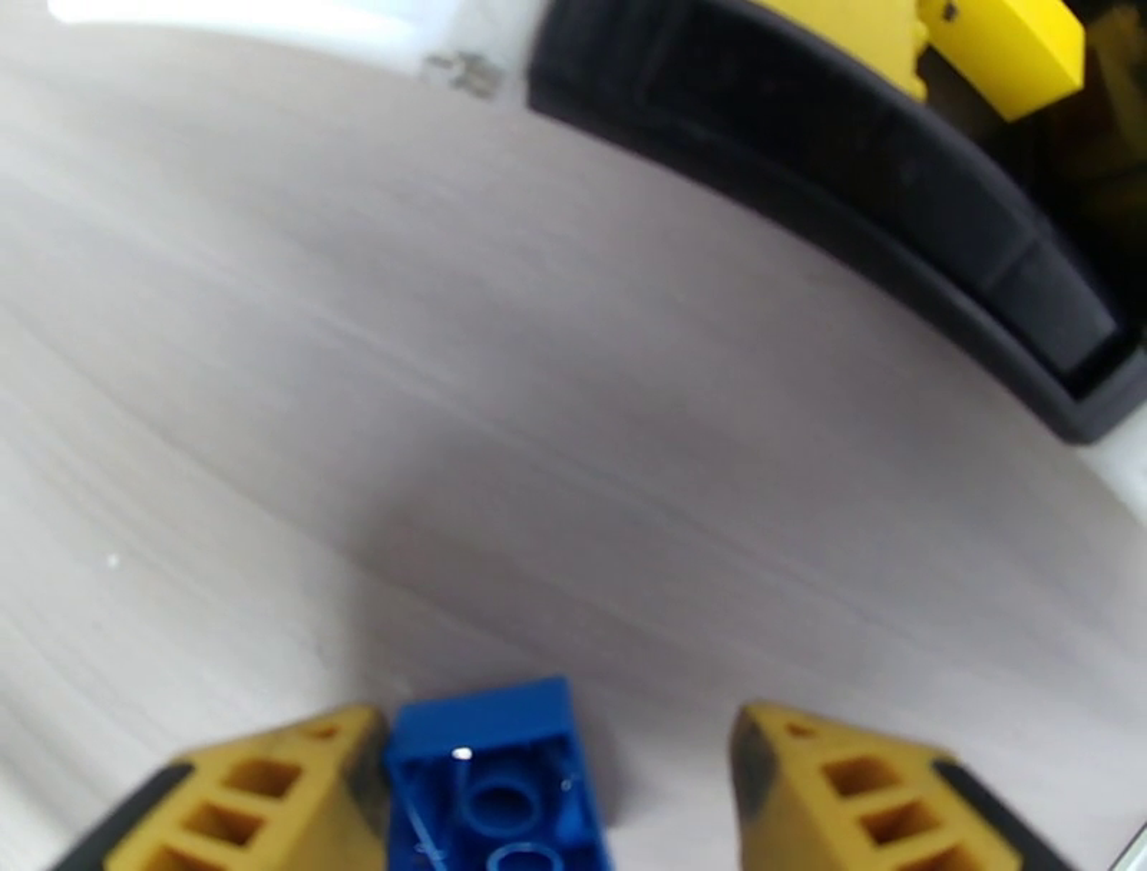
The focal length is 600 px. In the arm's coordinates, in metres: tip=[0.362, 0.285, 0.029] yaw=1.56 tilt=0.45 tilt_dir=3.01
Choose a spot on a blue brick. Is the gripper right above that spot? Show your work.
Blue brick: at (495, 781)
Spot straight below the gripper: (581, 734)
Gap right in the image ≈ -0.015 m
Gap up in the image ≈ -0.007 m
Image right, in the arm's axes = (cos(yaw), sin(yaw)) = (cos(1.56), sin(1.56)) = (0.011, 1.000)
Image up, in the arm's axes = (-sin(yaw), cos(yaw)) = (-1.000, 0.011)
Move = gap right × image right + gap up × image up = -0.015 × (0.011, 1.000) + (-0.007) × (-1.000, 0.011) = (0.007, -0.015) m
Target = tip + move = (0.362, 0.285) + (0.007, -0.015) = (0.369, 0.270) m
Distance to move = √(0.007² + (-0.015)²) = 0.017 m
Lined up (within 0.02 m)? 0.017 < 0.02, so yes
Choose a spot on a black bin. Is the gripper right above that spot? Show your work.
Black bin: at (860, 156)
Spot straight below the gripper: (581, 734)
Gap right in the image ≈ 0.036 m
Gap up in the image ≈ 0.087 m
Image right, in the arm's axes = (cos(yaw), sin(yaw)) = (cos(1.56), sin(1.56)) = (0.011, 1.000)
Image up, in the arm's axes = (-sin(yaw), cos(yaw)) = (-1.000, 0.011)
Move = gap right × image right + gap up × image up = 0.036 × (0.011, 1.000) + 0.087 × (-1.000, 0.011) = (-0.087, 0.037) m
Target = tip + move = (0.362, 0.285) + (-0.087, 0.037) = (0.275, 0.322) m
Distance to move = √((-0.087)² + 0.037²) = 0.095 m
Lined up (within 0.02 m)? 0.095 ≥ 0.02, so no
